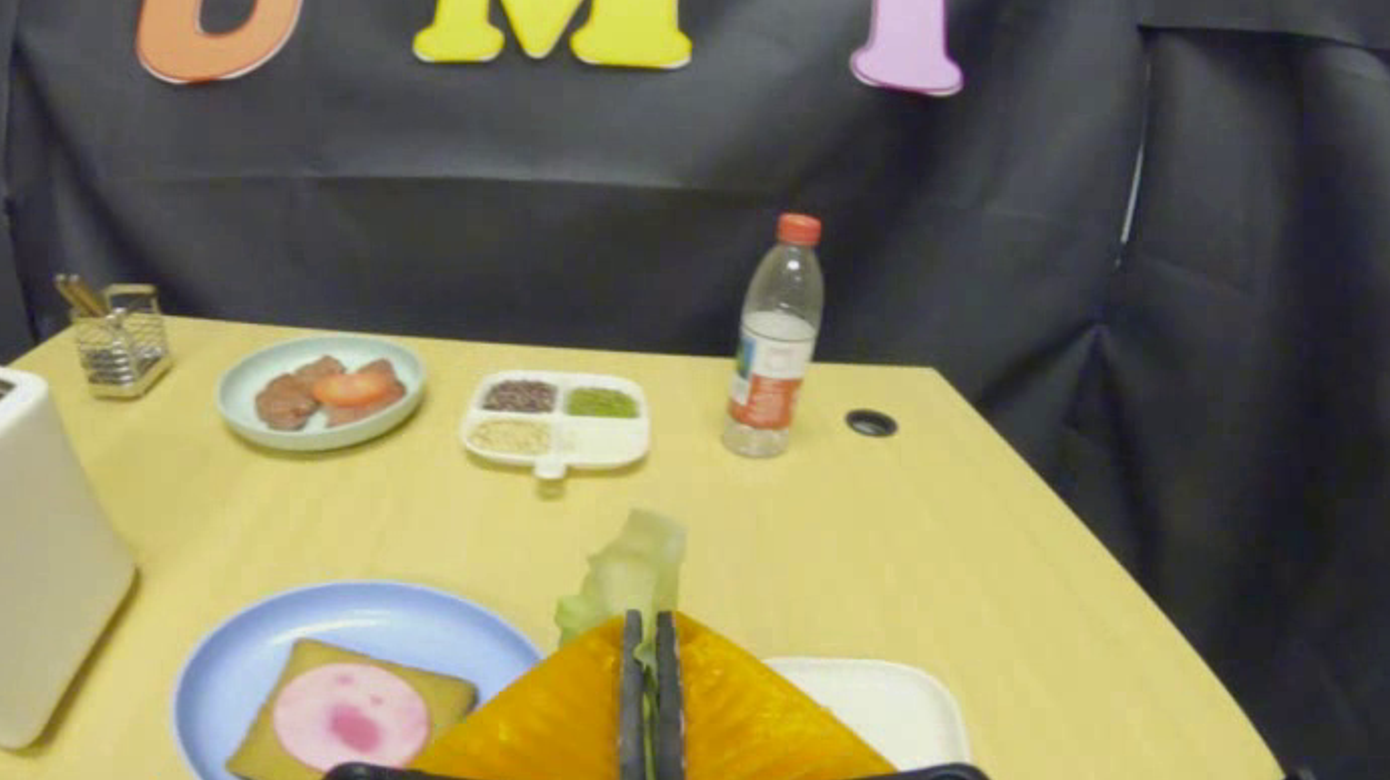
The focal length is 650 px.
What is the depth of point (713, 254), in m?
0.860
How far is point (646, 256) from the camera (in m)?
0.847
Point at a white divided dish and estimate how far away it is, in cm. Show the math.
Position in the image: (584, 439)
Edge pixels: (464, 420), (650, 431)
Size in the image = sqrt((650 - 464)^2 + (431 - 420)^2) = 186 px
Physical size: about 16.7 cm
Depth = focal length * physical size / size in the image = 650 * 16.7 / 186 = 58.4 cm
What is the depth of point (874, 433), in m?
0.647
